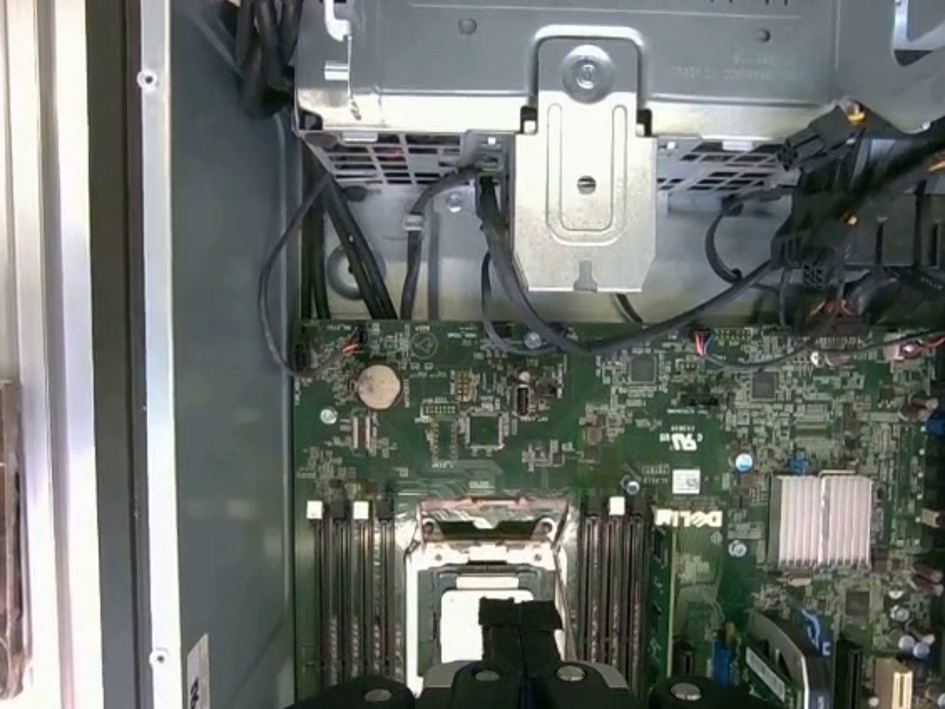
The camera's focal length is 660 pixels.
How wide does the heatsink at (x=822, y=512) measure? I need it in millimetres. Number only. 47
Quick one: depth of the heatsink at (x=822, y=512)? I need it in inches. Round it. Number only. 12
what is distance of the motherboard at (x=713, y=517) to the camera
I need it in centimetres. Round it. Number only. 32
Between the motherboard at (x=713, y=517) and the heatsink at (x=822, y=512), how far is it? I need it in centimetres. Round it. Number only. 5
